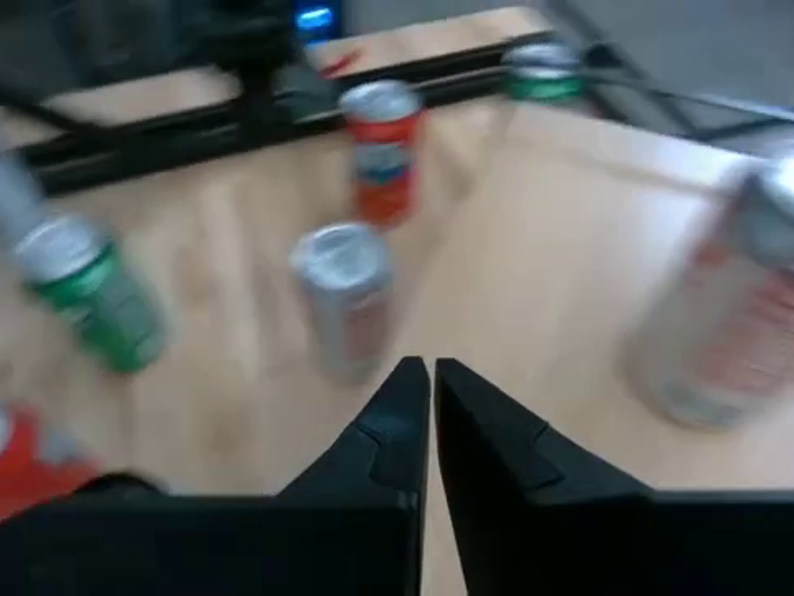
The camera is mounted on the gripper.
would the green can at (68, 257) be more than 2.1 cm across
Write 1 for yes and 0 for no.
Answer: 1
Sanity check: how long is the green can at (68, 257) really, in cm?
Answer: close to 12.6 cm
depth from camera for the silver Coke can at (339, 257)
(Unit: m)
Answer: 0.342 m, roughly.
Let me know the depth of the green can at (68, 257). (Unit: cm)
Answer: Roughly 34.5 cm from the viewpoint.
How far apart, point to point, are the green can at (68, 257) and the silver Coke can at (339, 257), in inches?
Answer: I get 6.9 in.
